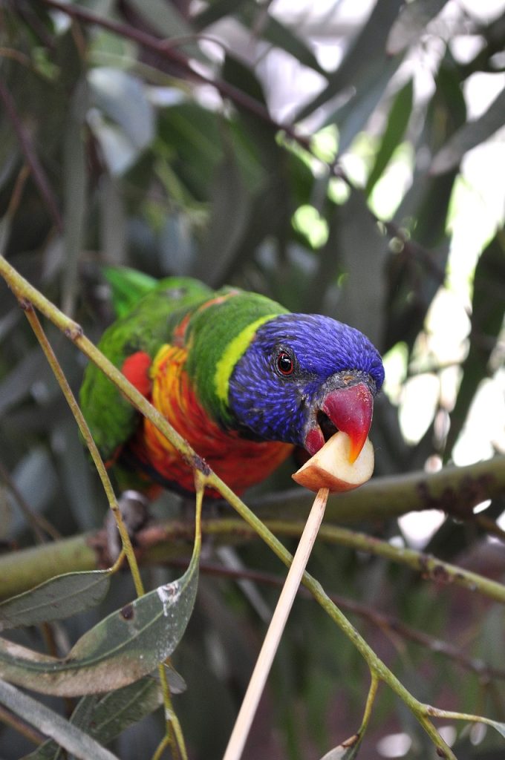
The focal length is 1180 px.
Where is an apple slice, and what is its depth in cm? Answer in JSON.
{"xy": [336, 466], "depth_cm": 34.2}
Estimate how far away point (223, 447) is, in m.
0.450
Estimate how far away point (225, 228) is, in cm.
53.4
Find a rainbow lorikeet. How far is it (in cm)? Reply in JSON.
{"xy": [224, 381], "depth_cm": 41.6}
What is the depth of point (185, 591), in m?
0.319
